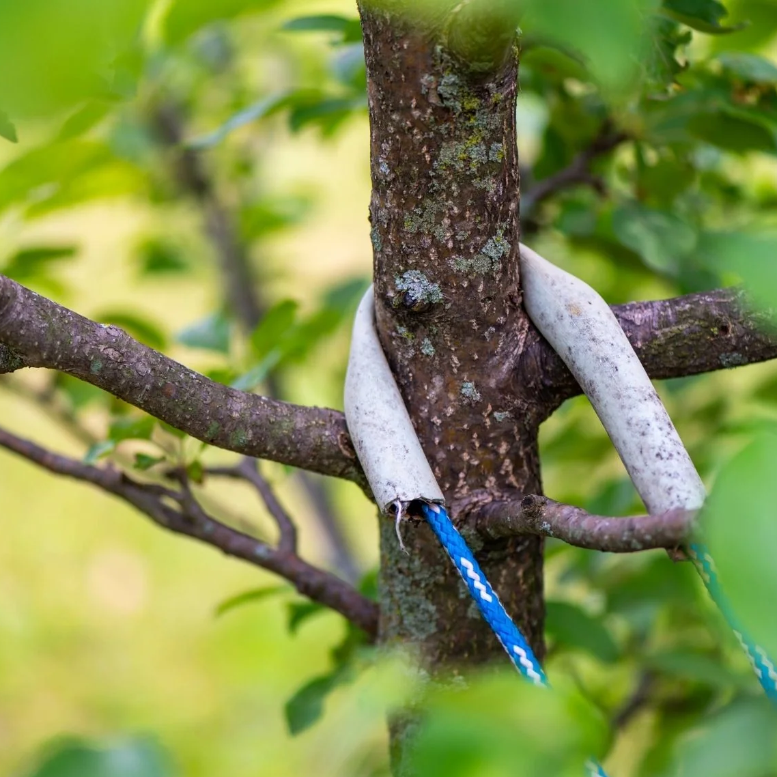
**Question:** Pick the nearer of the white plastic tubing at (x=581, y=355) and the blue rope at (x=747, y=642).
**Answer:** blue rope

